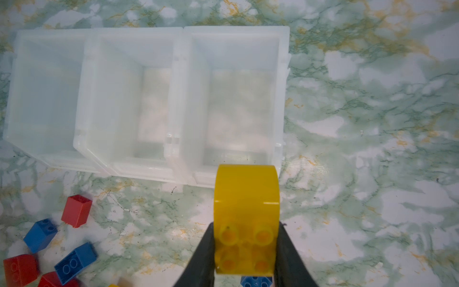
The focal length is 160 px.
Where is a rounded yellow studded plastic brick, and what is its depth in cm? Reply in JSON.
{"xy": [246, 197], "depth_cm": 7.6}
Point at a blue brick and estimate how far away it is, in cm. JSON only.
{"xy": [83, 255], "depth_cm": 25.8}
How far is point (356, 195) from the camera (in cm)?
22.5
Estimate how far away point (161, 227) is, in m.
0.261
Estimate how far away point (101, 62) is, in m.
0.202
